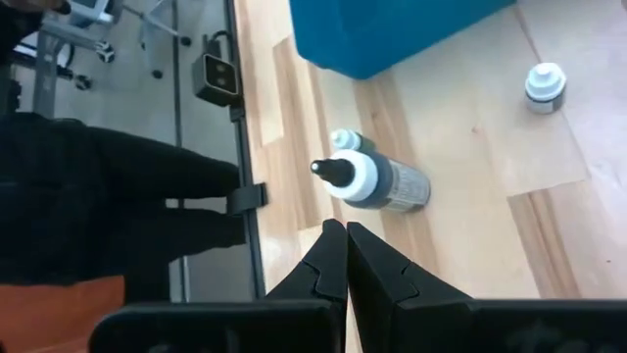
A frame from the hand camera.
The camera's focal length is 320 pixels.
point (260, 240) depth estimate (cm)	34.0
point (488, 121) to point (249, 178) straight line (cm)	24.5
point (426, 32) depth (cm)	23.4
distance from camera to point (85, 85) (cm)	332.2
